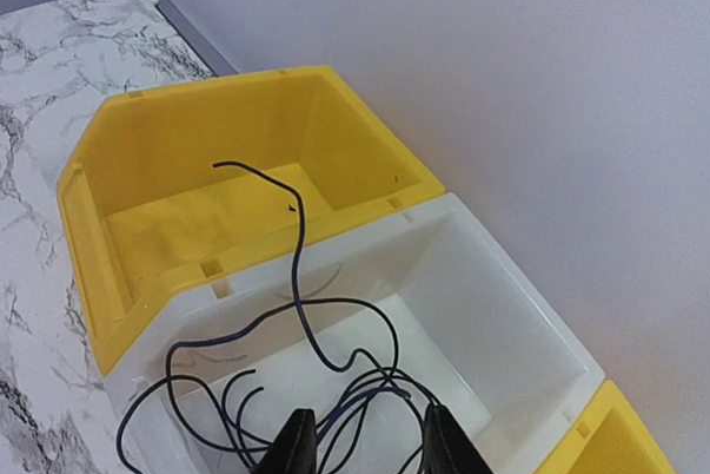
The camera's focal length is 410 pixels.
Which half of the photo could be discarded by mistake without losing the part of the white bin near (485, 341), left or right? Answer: left
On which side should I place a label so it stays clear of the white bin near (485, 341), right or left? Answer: left
